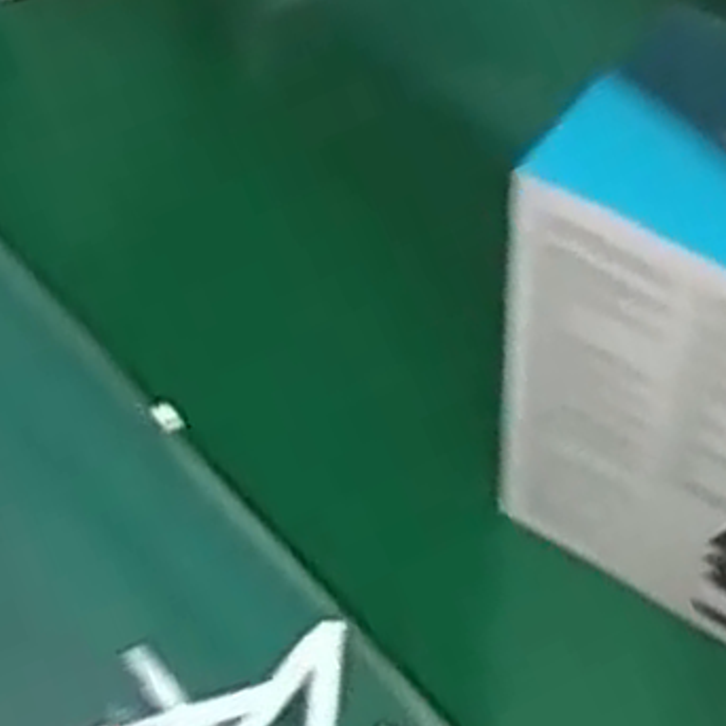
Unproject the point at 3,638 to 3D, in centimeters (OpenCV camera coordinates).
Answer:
(-16.8, 12.8, 78.0)

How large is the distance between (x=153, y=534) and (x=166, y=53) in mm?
396

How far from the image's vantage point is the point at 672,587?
2.307ft

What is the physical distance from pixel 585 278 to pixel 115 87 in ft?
1.89

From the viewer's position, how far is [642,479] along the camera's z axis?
0.67m

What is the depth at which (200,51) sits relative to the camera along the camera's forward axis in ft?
3.51

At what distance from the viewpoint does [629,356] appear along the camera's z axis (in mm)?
609

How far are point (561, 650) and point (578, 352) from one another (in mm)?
245

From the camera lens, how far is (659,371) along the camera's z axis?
0.61 m

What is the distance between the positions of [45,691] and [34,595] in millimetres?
44

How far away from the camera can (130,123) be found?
1.09m

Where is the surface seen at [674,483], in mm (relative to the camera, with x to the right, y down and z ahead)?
(128, 50, 657)

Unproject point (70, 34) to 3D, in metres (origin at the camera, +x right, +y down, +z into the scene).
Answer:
(-0.193, -0.217, 1.064)

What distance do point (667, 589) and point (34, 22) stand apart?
1.963ft

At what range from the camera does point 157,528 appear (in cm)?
80.1

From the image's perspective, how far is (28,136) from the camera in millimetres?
1084

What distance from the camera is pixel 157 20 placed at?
1.08 meters
